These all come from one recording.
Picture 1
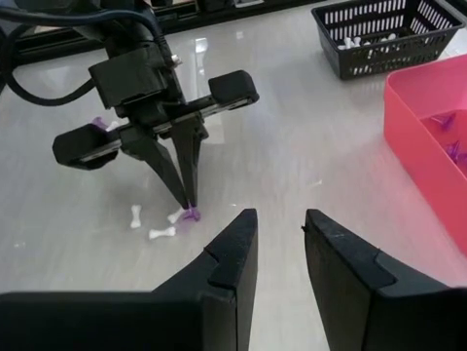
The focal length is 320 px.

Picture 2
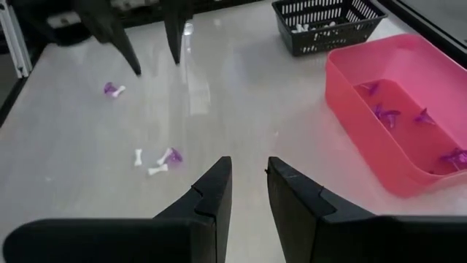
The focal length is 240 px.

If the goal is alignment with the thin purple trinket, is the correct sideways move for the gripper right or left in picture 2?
right
